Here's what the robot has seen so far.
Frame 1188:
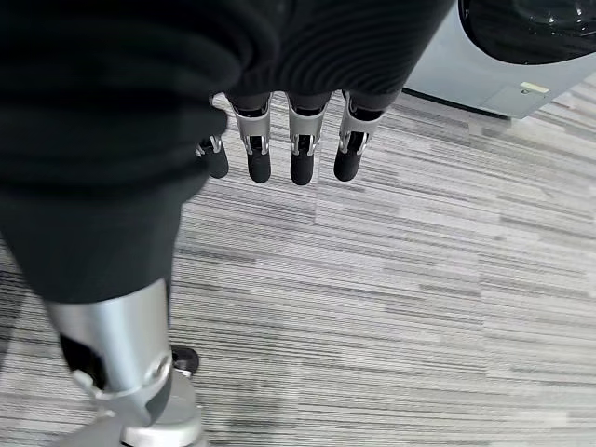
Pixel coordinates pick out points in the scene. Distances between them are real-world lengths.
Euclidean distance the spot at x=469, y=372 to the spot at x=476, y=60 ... 75 cm.
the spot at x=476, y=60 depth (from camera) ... 72 cm.
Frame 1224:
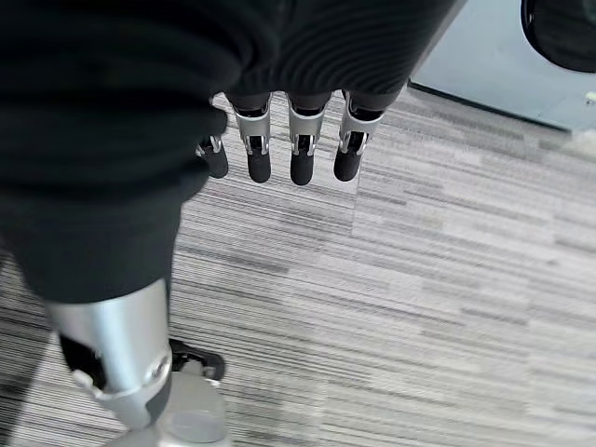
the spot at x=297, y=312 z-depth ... 61 cm.
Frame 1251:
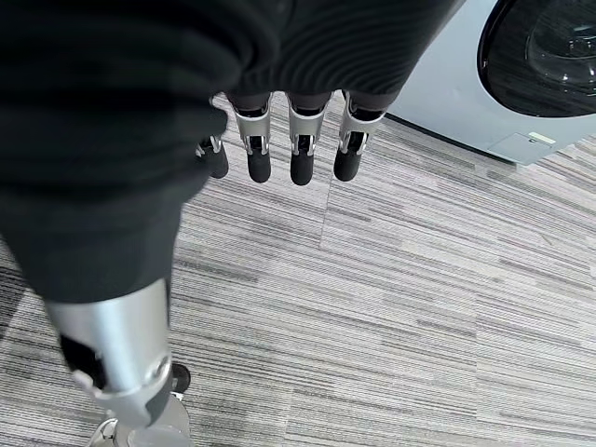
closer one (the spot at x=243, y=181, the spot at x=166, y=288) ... The spot at x=166, y=288.
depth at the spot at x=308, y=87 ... 9 cm.
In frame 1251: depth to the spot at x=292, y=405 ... 58 cm.
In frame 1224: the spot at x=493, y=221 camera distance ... 72 cm.
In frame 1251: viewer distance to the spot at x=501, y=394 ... 70 cm.
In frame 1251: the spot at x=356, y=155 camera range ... 17 cm.
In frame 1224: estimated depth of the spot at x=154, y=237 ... 7 cm.
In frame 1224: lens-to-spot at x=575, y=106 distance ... 71 cm.
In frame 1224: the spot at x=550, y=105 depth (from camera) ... 73 cm.
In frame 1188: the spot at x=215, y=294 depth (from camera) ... 60 cm.
